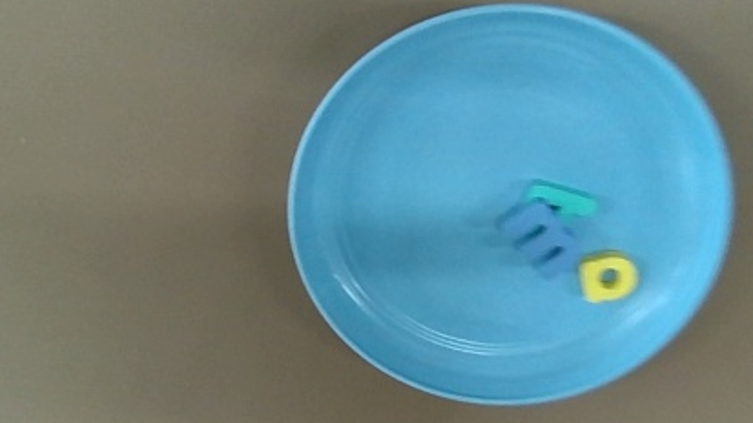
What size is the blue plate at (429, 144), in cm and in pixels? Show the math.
Actual span ≈ 19.6 cm
Opposite edges: (287, 204), (732, 204)
Span in the image = 732 − 287 = 445 px
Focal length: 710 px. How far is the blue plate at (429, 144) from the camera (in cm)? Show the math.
Depth = focal length × actual span ÷ span in the image = 710 × 19.6 ÷ 445 = 31.3 cm
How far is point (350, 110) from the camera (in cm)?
31.4
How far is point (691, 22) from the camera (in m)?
0.299
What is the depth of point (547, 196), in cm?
32.8
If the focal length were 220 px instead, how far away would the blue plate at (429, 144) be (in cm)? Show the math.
Depth = focal length × actual span ÷ span in the image = 220 × 19.6 ÷ 445 = 9.7 cm
